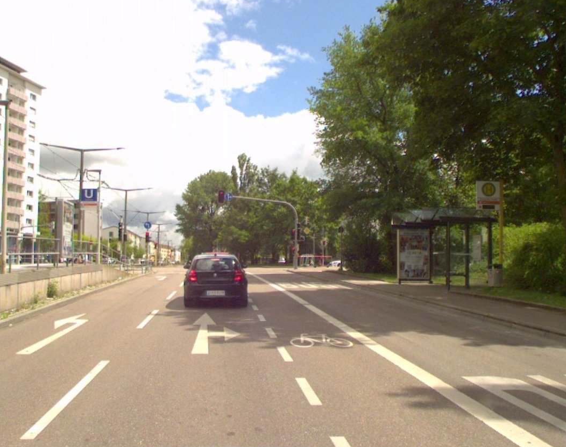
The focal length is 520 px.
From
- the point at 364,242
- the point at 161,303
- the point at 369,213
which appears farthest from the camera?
the point at 364,242

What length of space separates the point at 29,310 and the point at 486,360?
977 centimetres

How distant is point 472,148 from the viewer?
21461 mm

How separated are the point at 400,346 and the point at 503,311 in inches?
176

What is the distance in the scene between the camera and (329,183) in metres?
29.3

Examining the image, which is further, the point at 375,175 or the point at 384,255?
the point at 384,255

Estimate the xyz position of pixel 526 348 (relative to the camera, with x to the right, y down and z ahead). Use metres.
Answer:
(3.59, 1.88, 8.30)

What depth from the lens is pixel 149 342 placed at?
27.5ft

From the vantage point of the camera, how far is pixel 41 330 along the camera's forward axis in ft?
31.0

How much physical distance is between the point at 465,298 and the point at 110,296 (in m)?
10.7

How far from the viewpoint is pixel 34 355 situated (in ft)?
23.3

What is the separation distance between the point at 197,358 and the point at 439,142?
535 inches

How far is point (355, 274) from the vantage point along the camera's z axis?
2893 centimetres

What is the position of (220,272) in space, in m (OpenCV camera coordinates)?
(-1.65, 1.26, 13.21)

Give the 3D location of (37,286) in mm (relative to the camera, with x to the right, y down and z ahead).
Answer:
(-6677, 1683, 13316)

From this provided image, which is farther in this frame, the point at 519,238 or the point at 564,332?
the point at 519,238

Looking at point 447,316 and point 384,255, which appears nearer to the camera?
point 447,316

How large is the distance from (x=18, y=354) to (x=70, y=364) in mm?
1248

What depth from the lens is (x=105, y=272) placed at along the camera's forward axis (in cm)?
2192

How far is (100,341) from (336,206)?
1988cm

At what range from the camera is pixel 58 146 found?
39362 millimetres

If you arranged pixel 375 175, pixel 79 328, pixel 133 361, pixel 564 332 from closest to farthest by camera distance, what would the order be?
1. pixel 133 361
2. pixel 564 332
3. pixel 79 328
4. pixel 375 175

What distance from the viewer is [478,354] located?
7.81m
